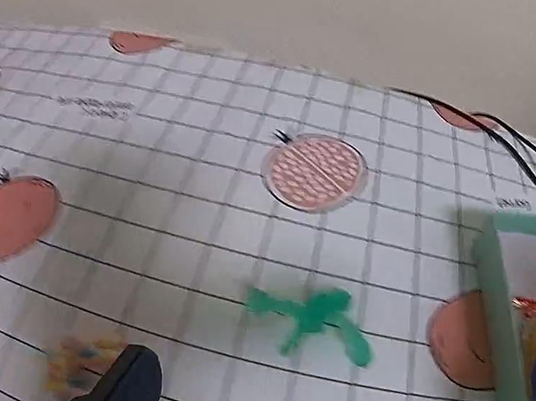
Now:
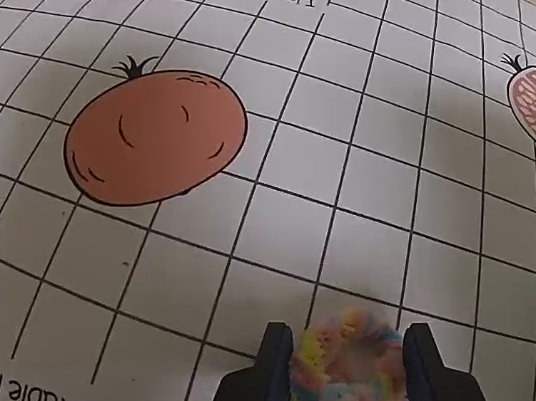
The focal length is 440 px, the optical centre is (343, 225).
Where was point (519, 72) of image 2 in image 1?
[285, 143]
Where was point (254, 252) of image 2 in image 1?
[45, 288]
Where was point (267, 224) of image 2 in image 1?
[55, 271]
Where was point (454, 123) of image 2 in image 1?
[201, 195]
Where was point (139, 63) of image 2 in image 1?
[9, 173]
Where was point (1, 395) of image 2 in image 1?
out of view
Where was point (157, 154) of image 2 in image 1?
[8, 231]
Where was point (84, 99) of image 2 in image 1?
out of view
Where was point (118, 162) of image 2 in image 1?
out of view
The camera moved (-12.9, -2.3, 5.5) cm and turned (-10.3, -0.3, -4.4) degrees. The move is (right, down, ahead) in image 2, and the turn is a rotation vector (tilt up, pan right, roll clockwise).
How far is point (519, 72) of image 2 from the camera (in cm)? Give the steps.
Match in image 1: (285, 143)
Lens distortion: too large to triangulate
Depth by eye ≈ 22.3 cm
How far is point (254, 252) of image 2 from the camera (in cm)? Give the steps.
Match in image 1: (45, 288)
Lens distortion: too large to triangulate
Depth by eye ≈ 14.1 cm
